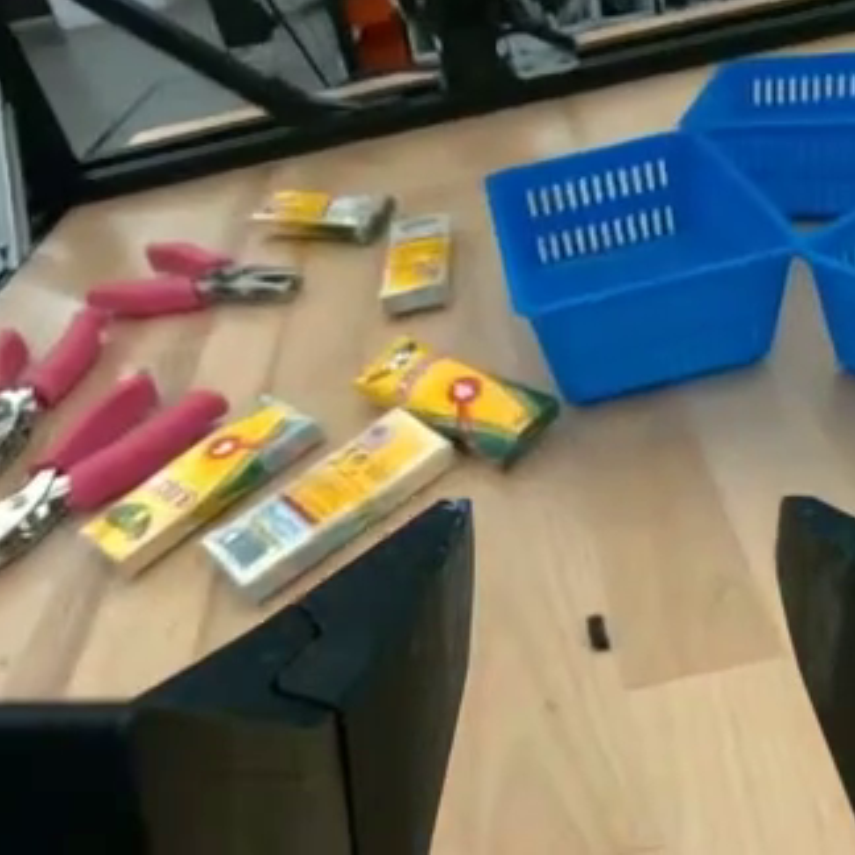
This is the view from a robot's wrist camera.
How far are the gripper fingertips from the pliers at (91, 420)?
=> 37.2 centimeters
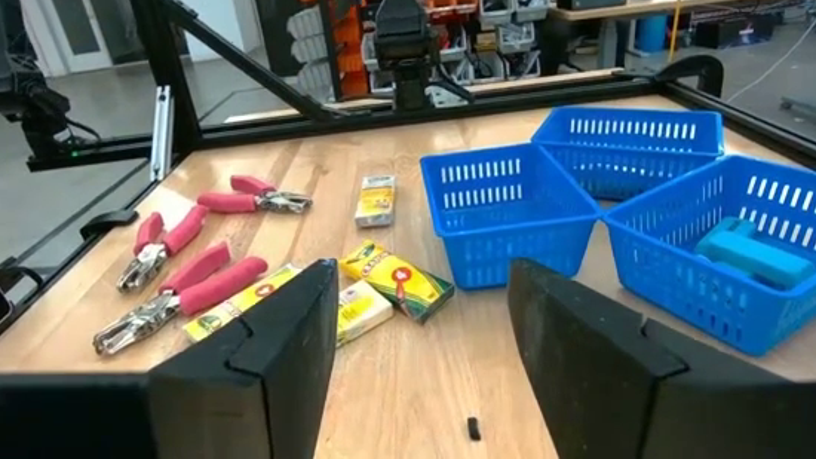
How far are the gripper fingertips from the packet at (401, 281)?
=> 24.5 centimeters
